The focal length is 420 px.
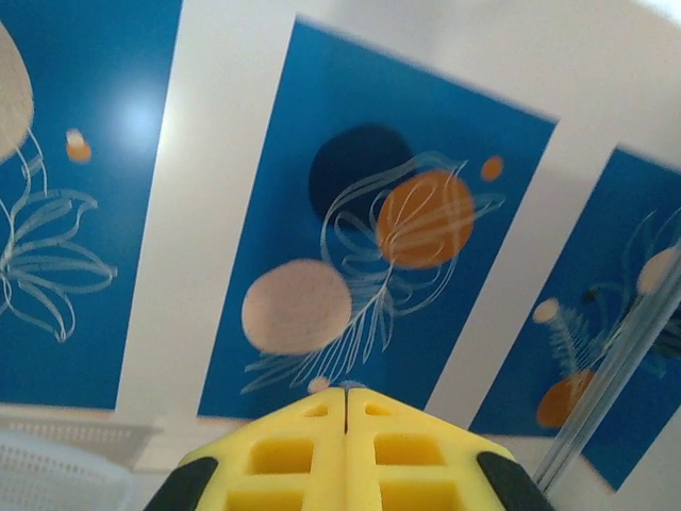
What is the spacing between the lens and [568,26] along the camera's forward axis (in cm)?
57.0

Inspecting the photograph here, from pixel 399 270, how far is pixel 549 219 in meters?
0.27

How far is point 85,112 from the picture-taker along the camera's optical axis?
47.5 centimetres

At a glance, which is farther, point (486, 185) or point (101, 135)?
point (486, 185)

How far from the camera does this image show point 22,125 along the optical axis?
466mm

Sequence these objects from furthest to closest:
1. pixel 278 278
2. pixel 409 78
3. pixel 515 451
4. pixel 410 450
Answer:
pixel 515 451 → pixel 278 278 → pixel 409 78 → pixel 410 450

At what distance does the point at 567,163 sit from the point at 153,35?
0.61 metres

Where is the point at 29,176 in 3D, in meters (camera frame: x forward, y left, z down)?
(0.488, 0.368, -0.093)

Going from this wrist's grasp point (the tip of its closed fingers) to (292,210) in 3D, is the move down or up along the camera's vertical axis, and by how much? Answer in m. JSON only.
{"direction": "up", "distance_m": 0.097}

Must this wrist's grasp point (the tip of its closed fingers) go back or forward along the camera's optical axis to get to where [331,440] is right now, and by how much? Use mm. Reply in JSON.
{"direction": "back", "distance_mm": 25}

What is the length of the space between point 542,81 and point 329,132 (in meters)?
0.32

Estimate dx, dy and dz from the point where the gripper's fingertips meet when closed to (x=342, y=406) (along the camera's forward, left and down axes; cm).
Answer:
(-1.2, 0.1, -0.5)

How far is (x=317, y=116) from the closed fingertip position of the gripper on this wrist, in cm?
49.5

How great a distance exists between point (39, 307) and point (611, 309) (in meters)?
0.97

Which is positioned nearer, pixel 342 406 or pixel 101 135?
pixel 342 406

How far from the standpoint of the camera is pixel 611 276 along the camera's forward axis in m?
0.78

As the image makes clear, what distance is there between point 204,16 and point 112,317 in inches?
16.16

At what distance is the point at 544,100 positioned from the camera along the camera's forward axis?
0.60 meters

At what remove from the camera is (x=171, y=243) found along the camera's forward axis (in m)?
0.56

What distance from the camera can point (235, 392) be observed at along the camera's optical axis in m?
0.68

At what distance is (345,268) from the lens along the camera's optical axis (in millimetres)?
640

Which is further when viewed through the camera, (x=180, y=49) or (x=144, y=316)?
(x=144, y=316)

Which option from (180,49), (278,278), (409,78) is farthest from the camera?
(278,278)

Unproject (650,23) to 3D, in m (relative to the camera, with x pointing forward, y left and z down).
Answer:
(0.597, -0.446, -0.332)

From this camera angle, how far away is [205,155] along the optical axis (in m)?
0.53

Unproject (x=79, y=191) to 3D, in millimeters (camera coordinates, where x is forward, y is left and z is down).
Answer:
(507, 320, -78)

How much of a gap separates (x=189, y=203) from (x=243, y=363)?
0.27 metres
